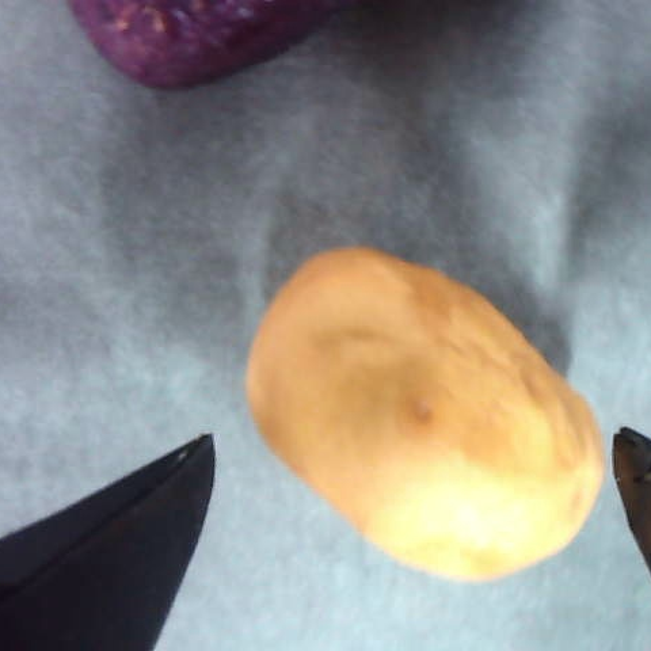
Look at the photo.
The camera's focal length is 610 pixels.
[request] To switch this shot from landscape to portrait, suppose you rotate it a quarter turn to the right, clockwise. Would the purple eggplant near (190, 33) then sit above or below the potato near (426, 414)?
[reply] above
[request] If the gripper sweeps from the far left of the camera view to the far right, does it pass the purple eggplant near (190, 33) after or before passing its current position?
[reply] before
